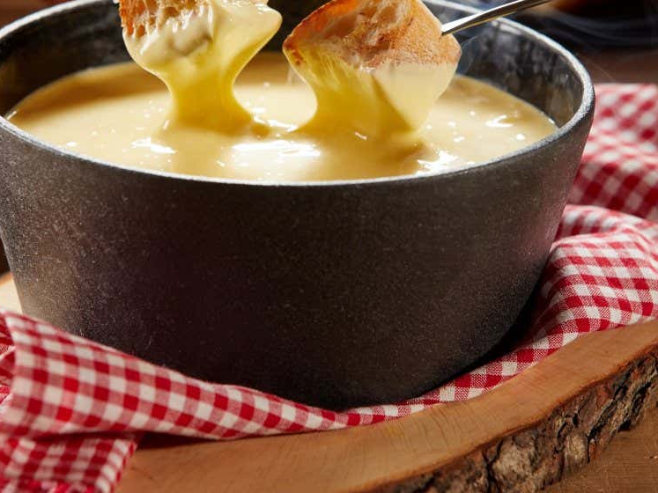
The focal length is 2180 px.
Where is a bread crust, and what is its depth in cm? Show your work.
Pixel: (373, 31)
Opposite edges: (292, 31), (456, 42)
Apparent size = sqrt((456 - 292)^2 + (42 - 31)^2) = 164 px
Real size: about 4.9 cm
Depth = focal length * real size / apparent size = 2180 * 4.9 / 164 = 65.1 cm
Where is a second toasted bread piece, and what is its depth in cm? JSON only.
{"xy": [194, 18], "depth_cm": 65.7}
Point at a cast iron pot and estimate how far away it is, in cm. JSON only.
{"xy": [278, 243], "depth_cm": 59.7}
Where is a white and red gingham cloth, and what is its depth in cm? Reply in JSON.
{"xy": [587, 281], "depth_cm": 68.0}
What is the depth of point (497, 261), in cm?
63.0
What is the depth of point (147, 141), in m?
0.67
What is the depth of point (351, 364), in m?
0.63
